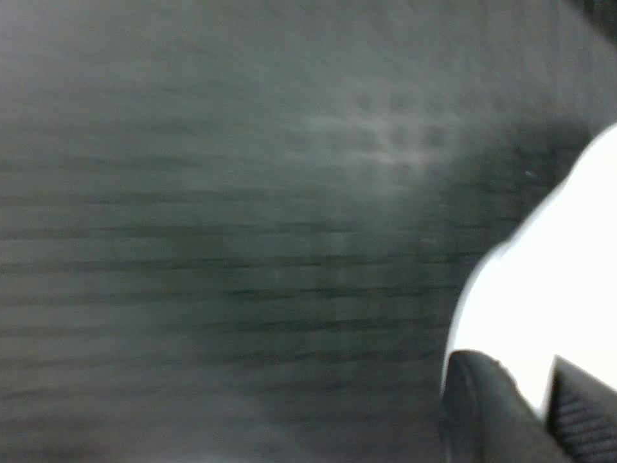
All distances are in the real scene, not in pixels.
1. Report the point-to-point distance between the spot at (141, 408) and the spot at (38, 329).
40 millimetres
2. What's the distance to the spot at (427, 237) from the camera position?
177 millimetres
3. How much is the distance from the spot at (367, 204) to the spot at (229, 235)?
42 millimetres
4. Figure out whether the spot at (481, 401) or the spot at (141, 408) is nearer the camera.
the spot at (481, 401)
5. Can you estimate how far the spot at (508, 147) is from the spot at (427, 237)?
35 millimetres
6. what depth is the spot at (229, 235) at
175 millimetres
7. Tell me how far into the scene the spot at (38, 329) sits, measured from the camera.
177 millimetres
8. What distance separates the spot at (508, 147) from the camera?
173 millimetres
